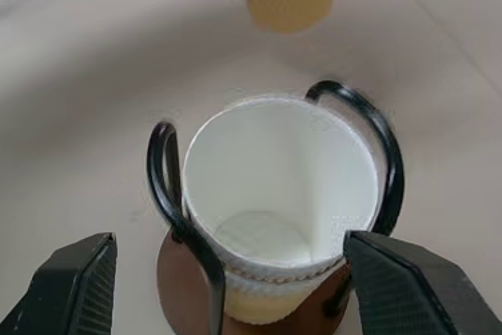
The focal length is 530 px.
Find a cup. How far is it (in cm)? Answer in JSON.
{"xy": [283, 174], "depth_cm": 23.9}
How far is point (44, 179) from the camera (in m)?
0.329
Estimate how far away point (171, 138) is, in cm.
20.0
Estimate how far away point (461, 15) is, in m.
0.383
